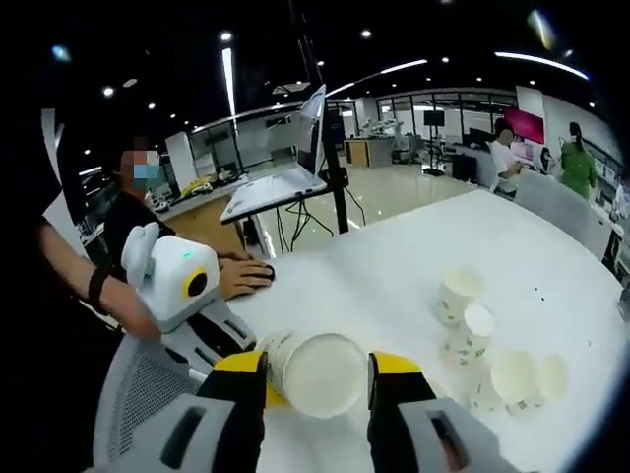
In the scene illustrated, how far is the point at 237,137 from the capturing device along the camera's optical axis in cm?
467.3

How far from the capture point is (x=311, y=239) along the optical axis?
2018 mm

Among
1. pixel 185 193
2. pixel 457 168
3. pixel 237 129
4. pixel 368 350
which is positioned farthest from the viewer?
pixel 237 129

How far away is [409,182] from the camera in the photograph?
310.3 centimetres

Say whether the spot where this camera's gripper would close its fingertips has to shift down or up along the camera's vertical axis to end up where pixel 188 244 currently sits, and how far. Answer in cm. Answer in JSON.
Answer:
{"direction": "up", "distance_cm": 6.1}

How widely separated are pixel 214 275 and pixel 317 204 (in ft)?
8.80

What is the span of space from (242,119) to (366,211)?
4563mm

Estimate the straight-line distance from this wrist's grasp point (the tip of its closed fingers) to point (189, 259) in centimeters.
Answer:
11.6

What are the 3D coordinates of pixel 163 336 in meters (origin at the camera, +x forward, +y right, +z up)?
(0.129, -0.129, -0.072)

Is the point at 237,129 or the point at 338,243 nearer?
the point at 338,243

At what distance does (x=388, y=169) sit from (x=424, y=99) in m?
2.43

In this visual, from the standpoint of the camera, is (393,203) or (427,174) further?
(427,174)

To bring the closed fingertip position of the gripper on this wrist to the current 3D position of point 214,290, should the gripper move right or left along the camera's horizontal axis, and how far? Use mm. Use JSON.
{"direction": "left", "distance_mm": 107}

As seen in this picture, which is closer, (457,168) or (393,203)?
(393,203)

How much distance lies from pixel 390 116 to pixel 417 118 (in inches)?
33.24

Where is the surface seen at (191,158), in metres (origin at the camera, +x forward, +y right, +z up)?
(4.124, -3.134, 2.343)

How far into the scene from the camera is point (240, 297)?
1.394ft

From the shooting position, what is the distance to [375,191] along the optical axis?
2873 mm

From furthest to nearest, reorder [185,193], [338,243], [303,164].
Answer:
[185,193] → [303,164] → [338,243]

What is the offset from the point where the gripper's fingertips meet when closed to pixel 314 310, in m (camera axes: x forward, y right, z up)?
(0.240, -0.014, -0.053)

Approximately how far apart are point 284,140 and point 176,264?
5913 millimetres

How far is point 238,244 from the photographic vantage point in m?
1.72

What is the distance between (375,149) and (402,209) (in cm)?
230.0

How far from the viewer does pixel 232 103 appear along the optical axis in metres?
3.79

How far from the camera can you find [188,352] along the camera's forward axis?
0.13 metres

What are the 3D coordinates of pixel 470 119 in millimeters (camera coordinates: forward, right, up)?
(2983, 3497, 2995)

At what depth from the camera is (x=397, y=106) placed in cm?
427.7
